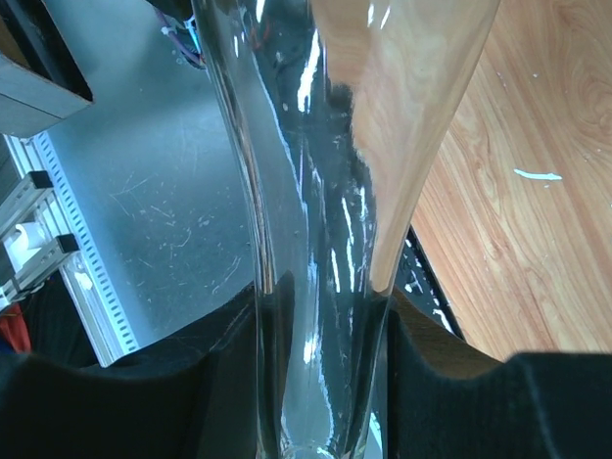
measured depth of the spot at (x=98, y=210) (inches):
25.1
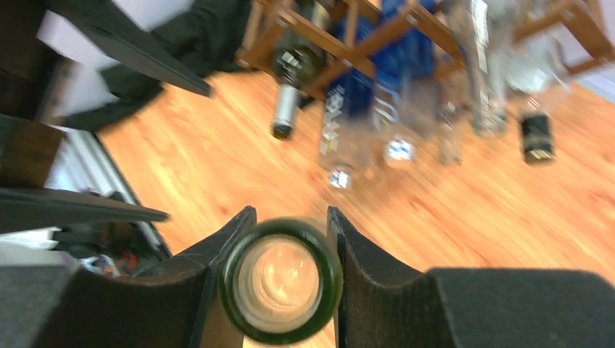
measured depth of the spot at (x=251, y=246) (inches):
3.5
